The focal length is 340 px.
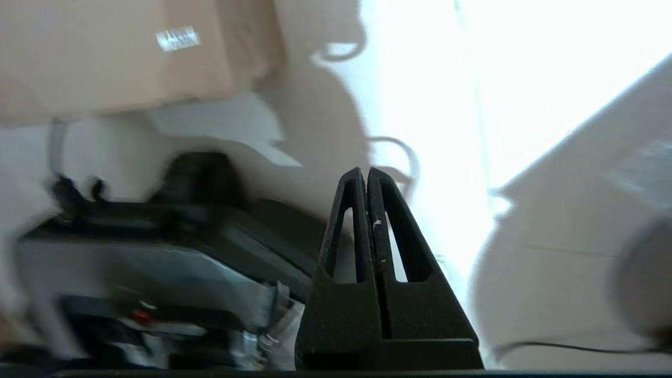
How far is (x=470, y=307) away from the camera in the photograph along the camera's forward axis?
660 mm

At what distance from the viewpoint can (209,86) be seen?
37.2 cm

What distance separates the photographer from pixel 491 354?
711mm

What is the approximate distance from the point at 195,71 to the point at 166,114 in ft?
0.766

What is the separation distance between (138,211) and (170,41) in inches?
8.01

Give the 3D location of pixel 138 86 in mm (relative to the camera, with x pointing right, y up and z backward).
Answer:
(-225, 118, -380)

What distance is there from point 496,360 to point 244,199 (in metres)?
0.620

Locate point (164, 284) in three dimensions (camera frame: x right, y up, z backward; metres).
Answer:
(-0.209, -0.113, -0.407)

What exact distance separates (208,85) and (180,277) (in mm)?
223

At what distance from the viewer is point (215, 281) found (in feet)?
1.294

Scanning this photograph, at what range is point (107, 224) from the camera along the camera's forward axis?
0.412 meters

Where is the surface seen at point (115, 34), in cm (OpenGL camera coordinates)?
(-23.8, 16.8, -36.0)

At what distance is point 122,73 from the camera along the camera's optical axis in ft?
1.231

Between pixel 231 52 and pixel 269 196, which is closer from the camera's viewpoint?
pixel 231 52

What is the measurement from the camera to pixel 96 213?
0.420 m

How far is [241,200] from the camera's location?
622 millimetres

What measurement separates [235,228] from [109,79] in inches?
8.60

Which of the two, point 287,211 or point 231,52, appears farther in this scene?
point 287,211

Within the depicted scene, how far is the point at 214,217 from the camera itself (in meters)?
0.410
